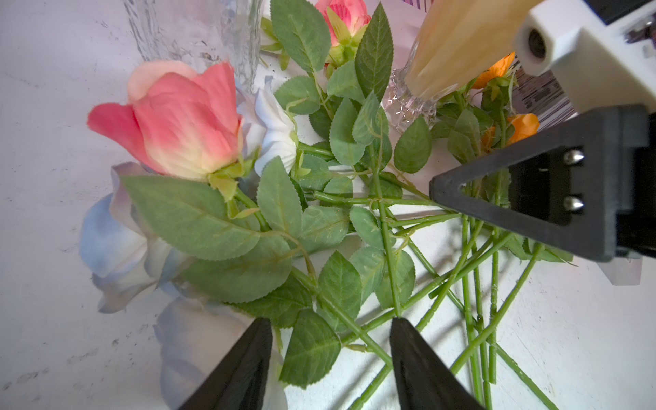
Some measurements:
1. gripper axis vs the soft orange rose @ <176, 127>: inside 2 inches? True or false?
false
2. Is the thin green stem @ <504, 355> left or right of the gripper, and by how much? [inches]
right 6.6 inches
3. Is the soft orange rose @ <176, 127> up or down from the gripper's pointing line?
up
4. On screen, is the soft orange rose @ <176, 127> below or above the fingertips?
above
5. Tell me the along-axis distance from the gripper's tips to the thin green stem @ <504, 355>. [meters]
about 0.070 meters
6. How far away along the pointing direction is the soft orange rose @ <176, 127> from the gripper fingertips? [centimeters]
about 4.4 centimeters
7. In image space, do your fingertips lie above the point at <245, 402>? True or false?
true
